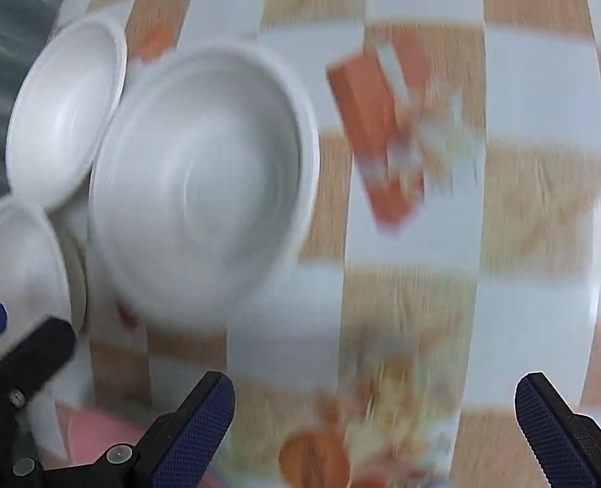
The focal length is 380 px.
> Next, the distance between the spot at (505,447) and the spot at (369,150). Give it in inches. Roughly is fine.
7
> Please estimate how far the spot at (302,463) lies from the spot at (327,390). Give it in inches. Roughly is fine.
2
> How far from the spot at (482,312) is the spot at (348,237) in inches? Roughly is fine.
3
